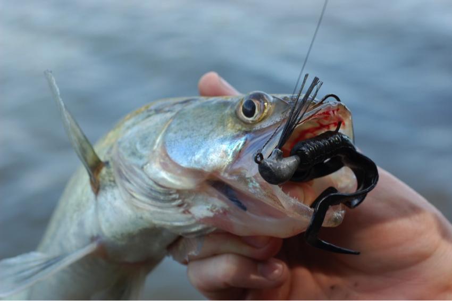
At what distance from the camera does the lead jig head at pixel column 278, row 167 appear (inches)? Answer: 9.2in
